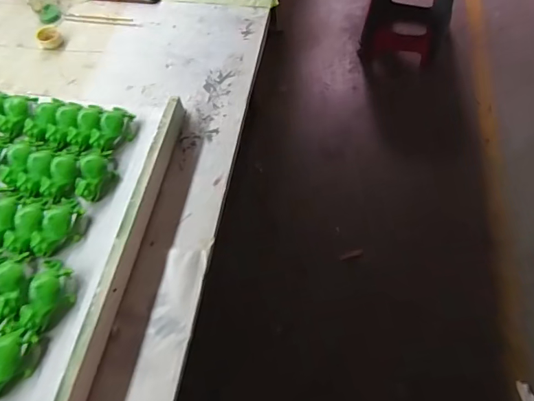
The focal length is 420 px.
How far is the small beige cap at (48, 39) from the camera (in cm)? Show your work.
Endpoints: (36, 38), (63, 38)
Real span: about 5.8 cm
Apparent span = 63 - 36 = 27 px
Depth = focal length * real span / apparent span = 420 * 5.8 / 27 = 90.2 cm
